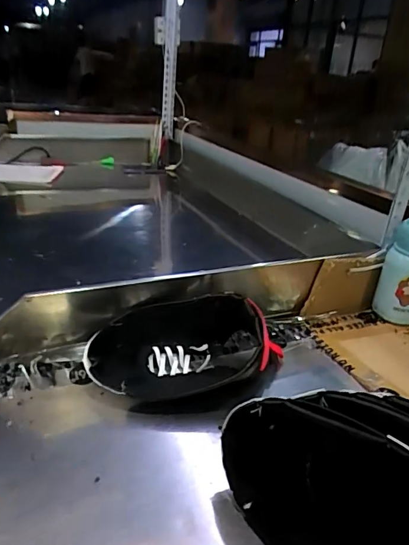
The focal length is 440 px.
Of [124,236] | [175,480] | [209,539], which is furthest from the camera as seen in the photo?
[124,236]

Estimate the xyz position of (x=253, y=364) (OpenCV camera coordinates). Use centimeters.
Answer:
(5.9, 11.2, 54.2)

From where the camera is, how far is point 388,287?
755 mm

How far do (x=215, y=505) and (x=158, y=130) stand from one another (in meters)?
1.548

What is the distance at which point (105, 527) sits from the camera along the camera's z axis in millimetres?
400

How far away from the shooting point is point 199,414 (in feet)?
1.769

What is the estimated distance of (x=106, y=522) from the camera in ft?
1.327

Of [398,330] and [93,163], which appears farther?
[93,163]

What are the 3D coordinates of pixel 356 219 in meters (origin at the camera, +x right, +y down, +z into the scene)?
(0.438, -0.152, 1.292)

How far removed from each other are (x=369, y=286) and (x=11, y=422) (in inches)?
23.64

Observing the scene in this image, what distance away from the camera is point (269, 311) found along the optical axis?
76.0 cm

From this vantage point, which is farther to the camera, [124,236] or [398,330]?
[124,236]

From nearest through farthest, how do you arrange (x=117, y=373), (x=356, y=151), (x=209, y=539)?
(x=209, y=539) < (x=117, y=373) < (x=356, y=151)

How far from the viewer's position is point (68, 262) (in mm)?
918

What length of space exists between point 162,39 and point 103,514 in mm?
1628

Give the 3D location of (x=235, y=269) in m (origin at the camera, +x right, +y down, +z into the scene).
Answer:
(0.047, -0.004, 0.673)

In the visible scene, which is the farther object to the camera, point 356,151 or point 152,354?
point 356,151

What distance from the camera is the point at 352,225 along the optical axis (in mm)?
1312

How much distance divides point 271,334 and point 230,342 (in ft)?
0.253

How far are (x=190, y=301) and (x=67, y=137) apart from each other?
1324mm

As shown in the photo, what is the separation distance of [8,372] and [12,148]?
1.405m

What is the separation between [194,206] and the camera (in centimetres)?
157.0

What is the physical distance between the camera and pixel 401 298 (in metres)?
0.734
